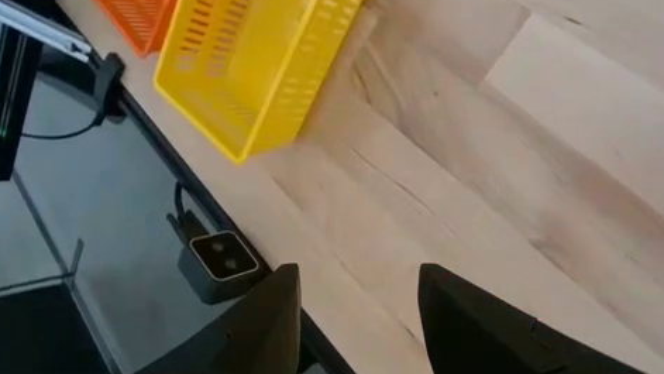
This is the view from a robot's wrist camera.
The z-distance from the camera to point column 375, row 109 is 11.7 in.
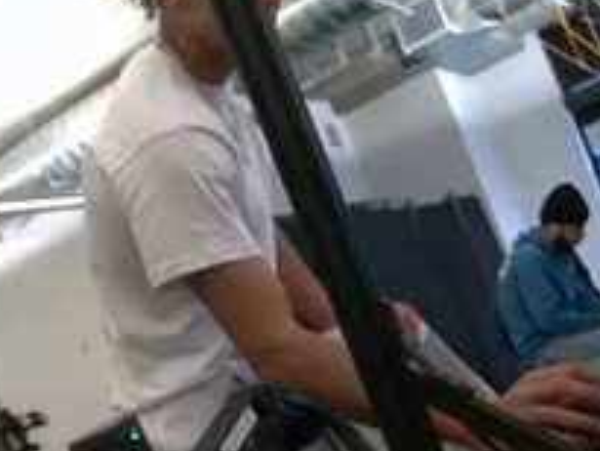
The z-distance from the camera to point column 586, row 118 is 217.8 in.
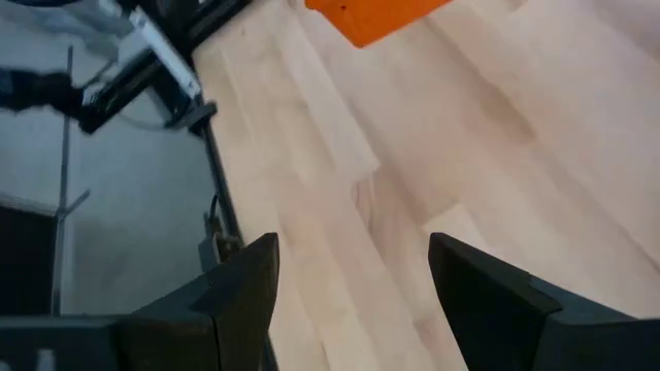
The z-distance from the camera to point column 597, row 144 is 11.3 in.
